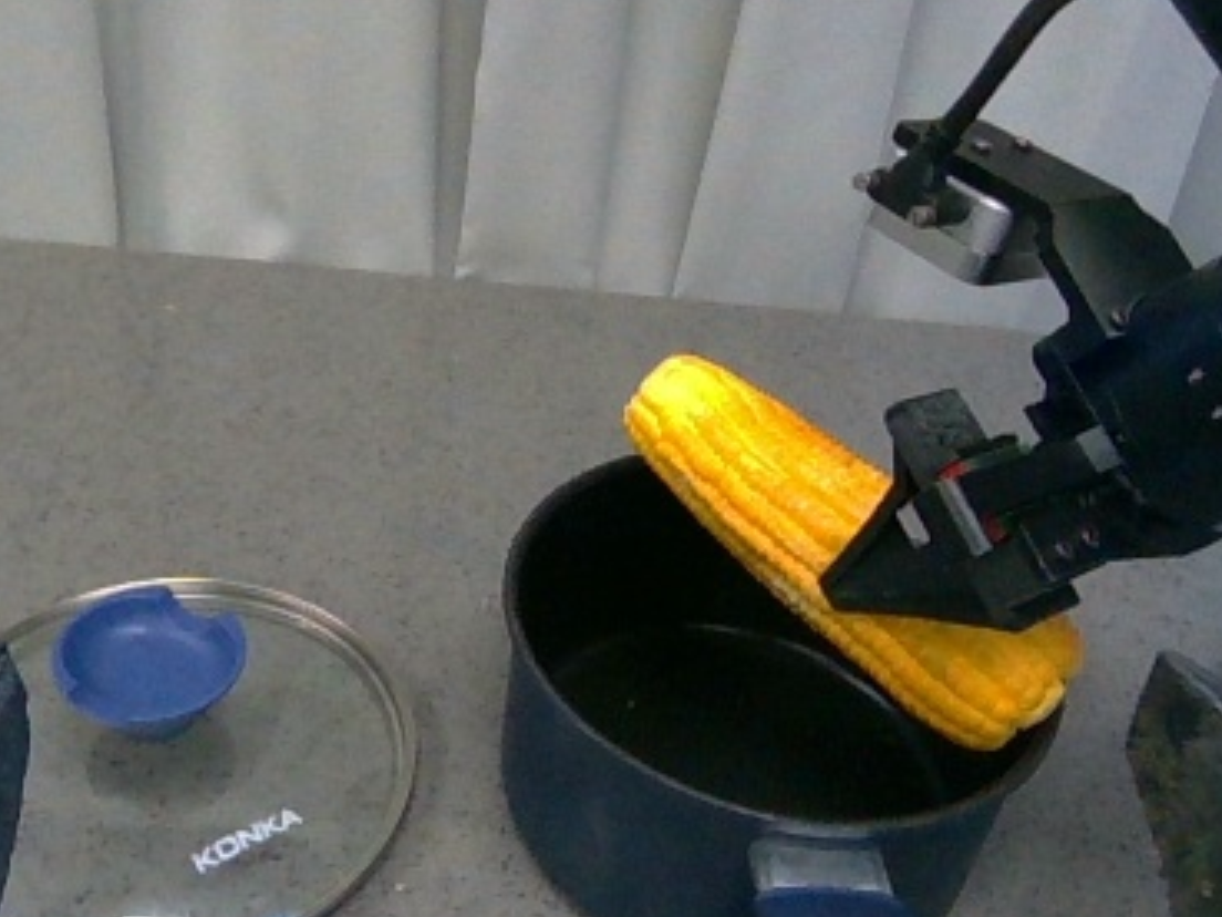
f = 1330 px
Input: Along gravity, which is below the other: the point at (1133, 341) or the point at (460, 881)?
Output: the point at (460, 881)
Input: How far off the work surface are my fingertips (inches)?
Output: about 10.7 inches
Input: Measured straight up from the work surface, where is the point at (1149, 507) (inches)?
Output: about 6.8 inches
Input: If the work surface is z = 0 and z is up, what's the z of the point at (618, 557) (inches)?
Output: about 2.0 inches
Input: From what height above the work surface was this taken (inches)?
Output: about 13.5 inches
